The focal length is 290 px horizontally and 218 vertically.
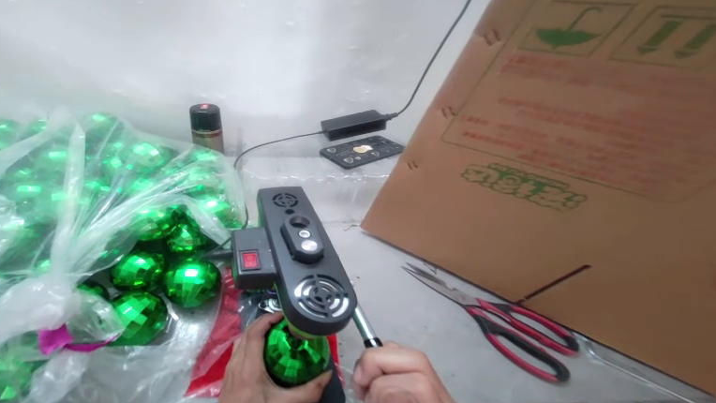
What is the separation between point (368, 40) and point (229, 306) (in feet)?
2.244

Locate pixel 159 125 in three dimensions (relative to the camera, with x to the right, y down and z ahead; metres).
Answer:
(-0.460, -0.236, 0.574)

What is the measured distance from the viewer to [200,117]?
18.86 inches

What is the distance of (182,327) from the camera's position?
1.159 ft

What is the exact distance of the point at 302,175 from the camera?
479 millimetres

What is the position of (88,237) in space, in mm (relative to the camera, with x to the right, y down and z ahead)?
(-286, 58, 256)

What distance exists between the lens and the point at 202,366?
1.066ft

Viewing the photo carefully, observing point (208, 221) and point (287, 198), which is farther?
point (208, 221)

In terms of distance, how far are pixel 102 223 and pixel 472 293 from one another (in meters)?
0.523

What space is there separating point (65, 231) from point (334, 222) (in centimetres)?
42.2

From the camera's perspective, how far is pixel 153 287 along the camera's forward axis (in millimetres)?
351

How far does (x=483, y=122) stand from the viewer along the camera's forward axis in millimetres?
365

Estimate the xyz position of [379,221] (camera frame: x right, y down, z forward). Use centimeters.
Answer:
(3.0, 4.1, 52.3)

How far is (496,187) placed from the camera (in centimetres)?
42.0

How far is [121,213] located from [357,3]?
0.634 metres

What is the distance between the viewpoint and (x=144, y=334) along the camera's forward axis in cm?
29.8

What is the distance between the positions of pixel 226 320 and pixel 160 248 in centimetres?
15.8

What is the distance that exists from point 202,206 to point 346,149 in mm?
302

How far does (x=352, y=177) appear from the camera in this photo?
51.1cm
